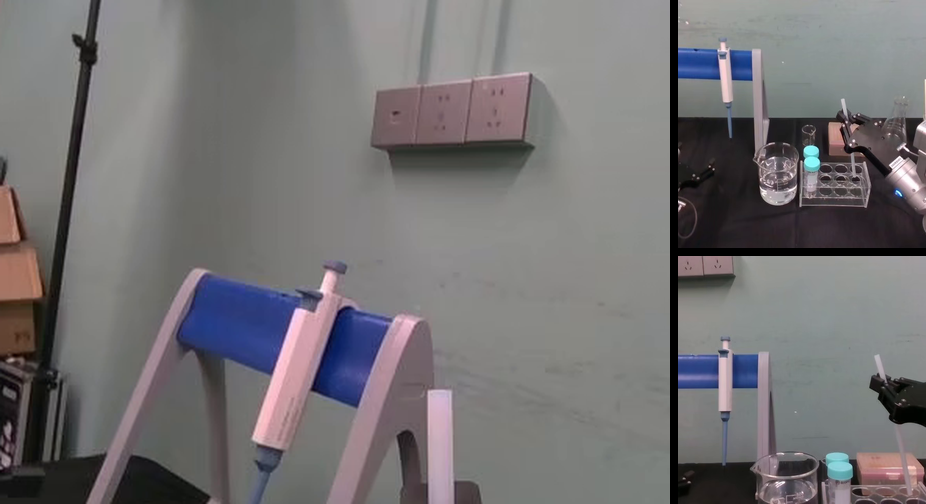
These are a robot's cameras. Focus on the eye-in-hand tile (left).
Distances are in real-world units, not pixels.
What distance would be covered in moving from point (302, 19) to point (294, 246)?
41.3 cm

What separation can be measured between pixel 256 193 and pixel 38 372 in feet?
1.628

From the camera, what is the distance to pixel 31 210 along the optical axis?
2.054 metres

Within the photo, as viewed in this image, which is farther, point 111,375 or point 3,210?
point 3,210

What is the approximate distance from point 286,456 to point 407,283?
382mm

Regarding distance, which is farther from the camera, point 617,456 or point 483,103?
point 483,103

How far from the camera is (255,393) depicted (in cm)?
112.5

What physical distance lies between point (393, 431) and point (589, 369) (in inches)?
14.96

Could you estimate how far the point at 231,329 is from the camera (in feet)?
1.848

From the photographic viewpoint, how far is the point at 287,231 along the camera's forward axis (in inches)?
43.92

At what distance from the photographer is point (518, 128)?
75.6cm

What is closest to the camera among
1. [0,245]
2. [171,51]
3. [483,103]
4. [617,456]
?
[617,456]

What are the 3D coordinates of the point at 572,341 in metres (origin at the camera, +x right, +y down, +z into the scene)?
(0.286, 0.108, 0.713)

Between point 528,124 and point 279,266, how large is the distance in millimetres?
531

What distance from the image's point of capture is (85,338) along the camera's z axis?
1.662 meters

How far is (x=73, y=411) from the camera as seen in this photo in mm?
1672

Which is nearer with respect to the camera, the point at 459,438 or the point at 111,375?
the point at 459,438

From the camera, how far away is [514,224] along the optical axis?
0.788m

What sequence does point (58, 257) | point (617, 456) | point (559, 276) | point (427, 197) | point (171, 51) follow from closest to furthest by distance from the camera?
point (617, 456) < point (559, 276) < point (427, 197) < point (58, 257) < point (171, 51)

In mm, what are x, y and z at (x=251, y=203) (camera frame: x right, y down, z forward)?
(-157, -92, 1201)

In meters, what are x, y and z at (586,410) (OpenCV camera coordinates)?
(0.297, 0.188, 0.692)

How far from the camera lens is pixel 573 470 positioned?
2.271 ft

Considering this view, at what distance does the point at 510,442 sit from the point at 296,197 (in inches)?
22.26
